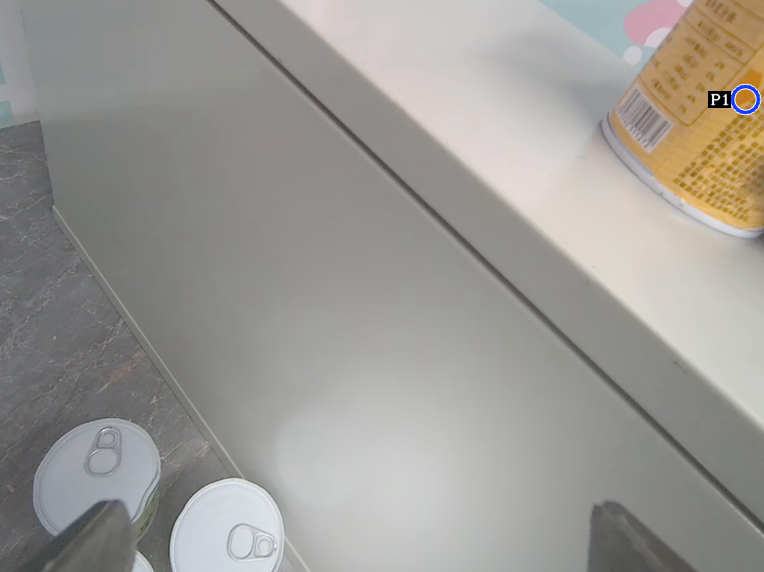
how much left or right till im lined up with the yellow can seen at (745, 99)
125 millimeters to the right
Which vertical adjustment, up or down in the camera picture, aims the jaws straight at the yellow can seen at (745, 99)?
up
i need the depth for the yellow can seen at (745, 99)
146 millimeters
